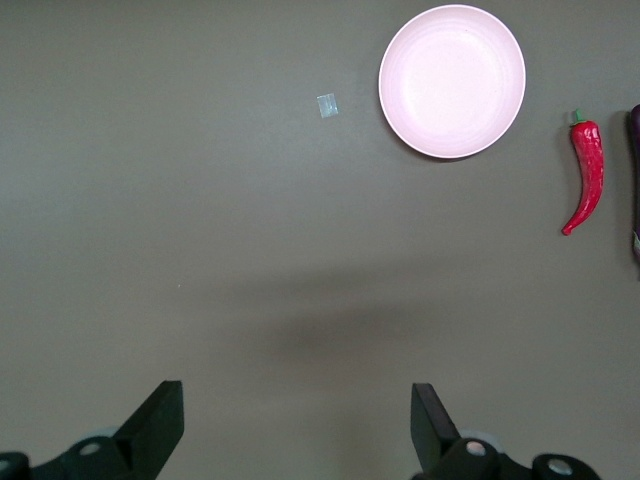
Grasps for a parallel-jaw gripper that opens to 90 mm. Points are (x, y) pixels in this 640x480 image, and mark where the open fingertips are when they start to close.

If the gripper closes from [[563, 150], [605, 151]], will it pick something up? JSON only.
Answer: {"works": true}

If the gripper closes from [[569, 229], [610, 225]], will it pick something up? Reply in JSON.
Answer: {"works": false, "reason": "slips"}

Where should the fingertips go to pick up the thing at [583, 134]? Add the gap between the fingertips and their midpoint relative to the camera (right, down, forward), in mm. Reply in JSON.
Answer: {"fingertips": [[568, 172], [610, 167]], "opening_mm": 59, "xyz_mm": [379, -106, 547]}

